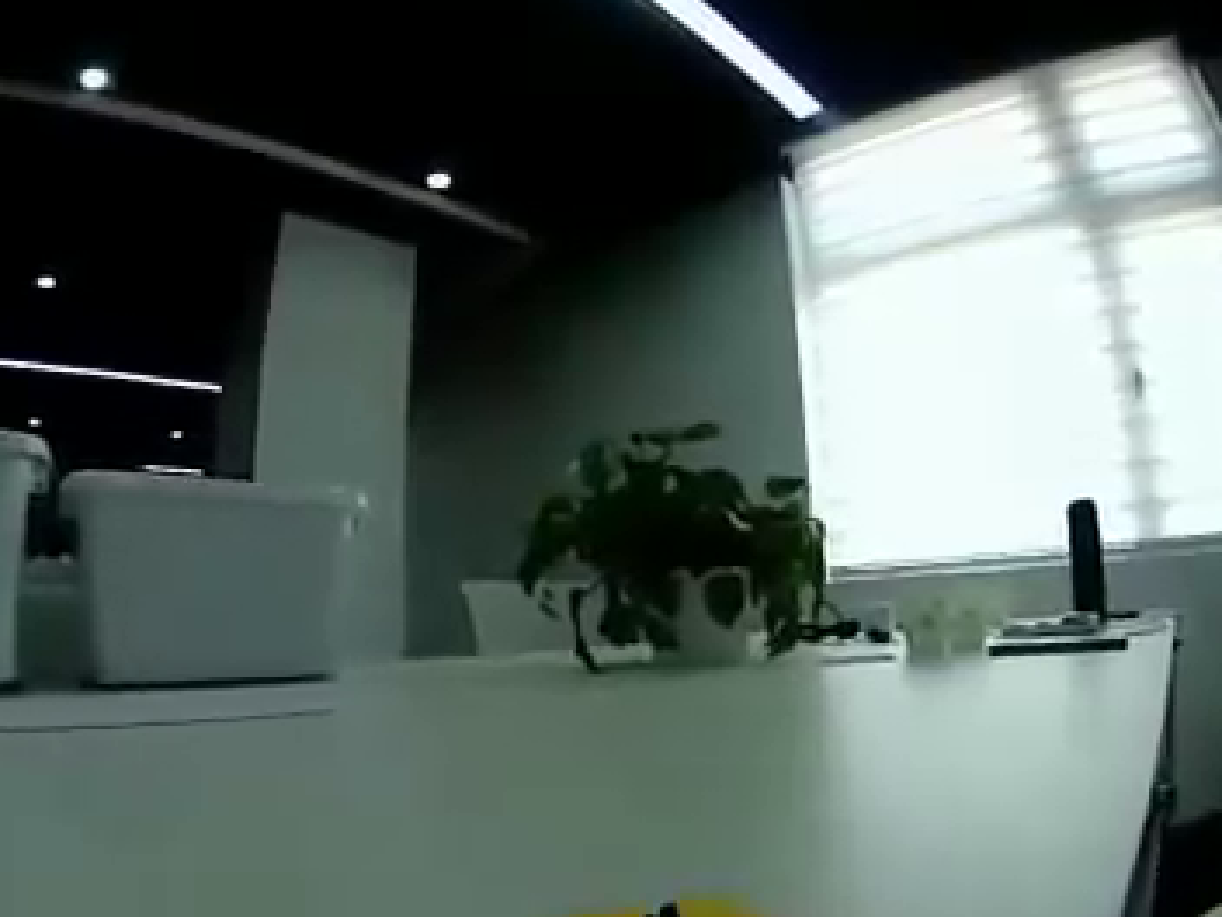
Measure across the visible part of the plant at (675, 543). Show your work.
Physical span ≈ 40.6 cm
Edges: (520, 556), (825, 532)
Span in pixels = √((825 - 520)² + (556 - 532)²) = 306 px
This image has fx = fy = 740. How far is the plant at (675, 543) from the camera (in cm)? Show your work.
Depth = focal length · physical span / span in pixels = 740 · 40.6 / 306 = 98.2 cm
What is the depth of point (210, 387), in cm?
446.1
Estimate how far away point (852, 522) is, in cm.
255.0
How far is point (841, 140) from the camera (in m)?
2.550
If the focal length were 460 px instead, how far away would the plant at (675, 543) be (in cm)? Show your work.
Depth = focal length · physical span / span in pixels = 460 · 40.6 / 306 = 61.0 cm
